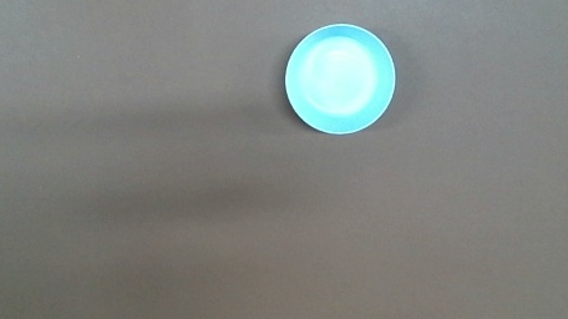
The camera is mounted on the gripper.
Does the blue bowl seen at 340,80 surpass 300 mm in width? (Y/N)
N

